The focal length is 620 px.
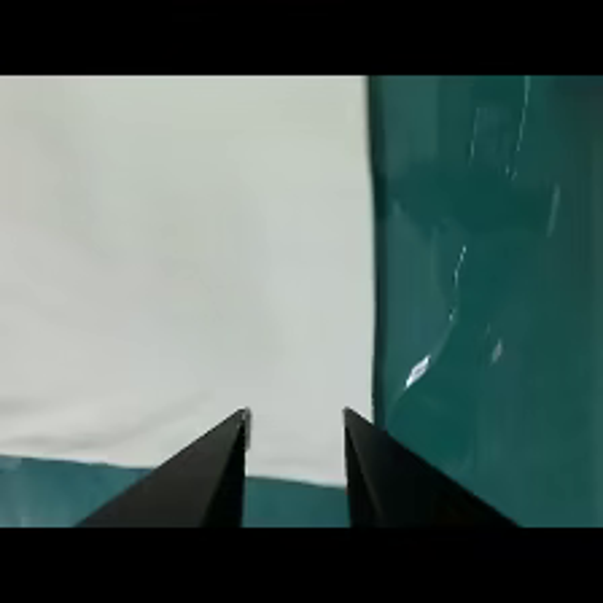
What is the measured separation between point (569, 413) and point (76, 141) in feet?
0.928

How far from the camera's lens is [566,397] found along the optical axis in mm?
299

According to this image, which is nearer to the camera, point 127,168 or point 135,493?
point 135,493

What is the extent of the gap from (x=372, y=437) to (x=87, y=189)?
0.793 ft

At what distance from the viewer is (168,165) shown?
312 millimetres

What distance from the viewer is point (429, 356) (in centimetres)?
31.3

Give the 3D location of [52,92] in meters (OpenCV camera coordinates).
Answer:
(-0.105, -0.122, 0.312)

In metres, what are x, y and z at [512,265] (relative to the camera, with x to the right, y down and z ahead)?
(0.114, -0.032, 0.279)

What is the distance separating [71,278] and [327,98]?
171 mm

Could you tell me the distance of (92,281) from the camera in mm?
347

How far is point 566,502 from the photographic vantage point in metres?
0.322

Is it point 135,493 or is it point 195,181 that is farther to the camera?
point 195,181

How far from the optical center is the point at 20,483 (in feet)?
1.376

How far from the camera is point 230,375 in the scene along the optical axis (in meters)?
0.344

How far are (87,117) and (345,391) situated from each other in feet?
0.639

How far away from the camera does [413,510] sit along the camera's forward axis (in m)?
0.108

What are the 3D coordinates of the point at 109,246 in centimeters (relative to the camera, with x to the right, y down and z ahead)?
(-8.3, -4.9, 33.6)

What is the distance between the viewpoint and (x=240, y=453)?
6.07 inches

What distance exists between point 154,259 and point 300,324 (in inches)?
3.37

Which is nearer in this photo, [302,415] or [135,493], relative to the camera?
[135,493]

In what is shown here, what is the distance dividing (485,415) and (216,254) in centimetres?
16.2
